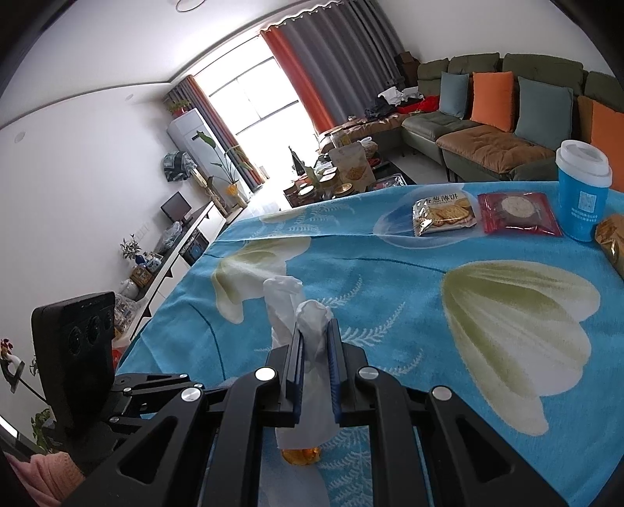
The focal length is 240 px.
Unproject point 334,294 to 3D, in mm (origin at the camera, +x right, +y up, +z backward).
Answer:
(17, -21, -204)

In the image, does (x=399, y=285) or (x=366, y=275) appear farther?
(x=366, y=275)

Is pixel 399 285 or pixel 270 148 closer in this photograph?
pixel 399 285

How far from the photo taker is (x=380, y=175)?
3.500 feet

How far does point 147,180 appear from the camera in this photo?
2167 millimetres

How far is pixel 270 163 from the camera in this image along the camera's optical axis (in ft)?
11.964

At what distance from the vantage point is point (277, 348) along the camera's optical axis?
97 millimetres

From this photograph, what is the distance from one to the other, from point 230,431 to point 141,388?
0.153 metres

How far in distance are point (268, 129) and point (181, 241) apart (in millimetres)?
2351

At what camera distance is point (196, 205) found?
287.8 cm

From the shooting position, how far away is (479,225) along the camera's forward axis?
17.3 centimetres

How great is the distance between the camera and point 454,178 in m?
1.275

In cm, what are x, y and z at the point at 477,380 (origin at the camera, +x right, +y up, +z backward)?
(9.2, -6.2, -10.1)

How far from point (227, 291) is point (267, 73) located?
12.482 feet

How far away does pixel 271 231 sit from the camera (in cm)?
35.4

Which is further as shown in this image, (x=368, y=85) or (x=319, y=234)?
(x=368, y=85)

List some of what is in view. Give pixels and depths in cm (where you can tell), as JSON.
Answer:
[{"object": "red snack packet", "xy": [519, 212]}, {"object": "cracker packet", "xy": [443, 213], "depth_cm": 19.4}, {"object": "crumpled white tissue", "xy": [308, 351]}, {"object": "peel", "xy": [301, 455], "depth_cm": 10.3}, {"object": "golden wrapper", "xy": [612, 241]}]

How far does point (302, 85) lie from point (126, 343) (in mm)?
3571
